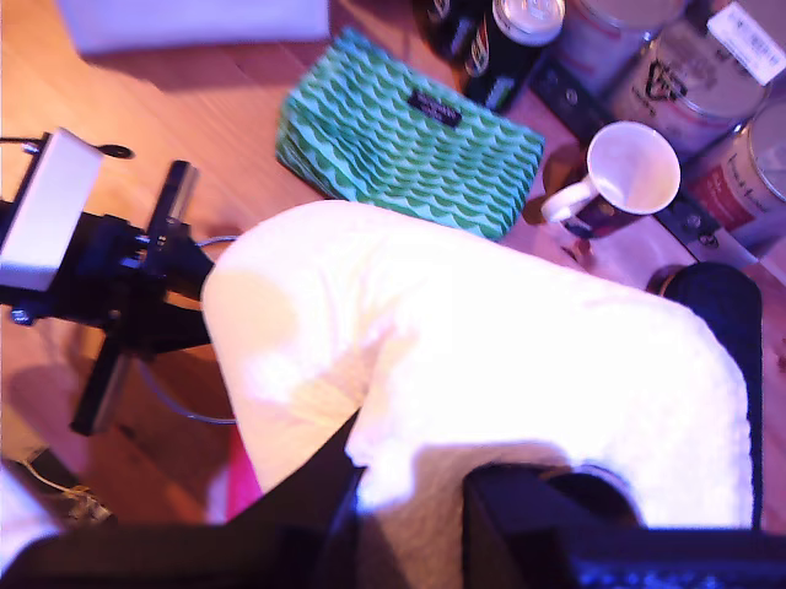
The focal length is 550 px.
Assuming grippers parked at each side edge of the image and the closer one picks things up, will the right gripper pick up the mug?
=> yes
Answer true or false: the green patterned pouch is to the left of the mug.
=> true
